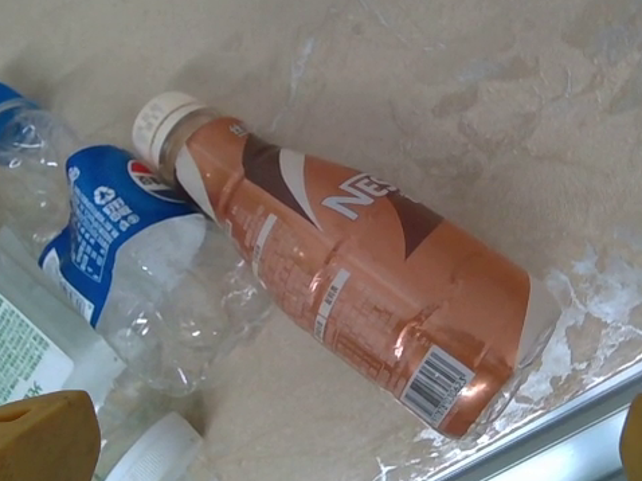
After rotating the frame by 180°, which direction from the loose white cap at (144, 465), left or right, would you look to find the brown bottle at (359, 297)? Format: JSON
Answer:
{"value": "left"}
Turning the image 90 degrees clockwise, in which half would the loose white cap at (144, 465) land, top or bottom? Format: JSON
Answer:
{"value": "top"}
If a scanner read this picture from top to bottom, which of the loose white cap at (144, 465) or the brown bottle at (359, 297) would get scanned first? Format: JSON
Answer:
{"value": "the brown bottle"}
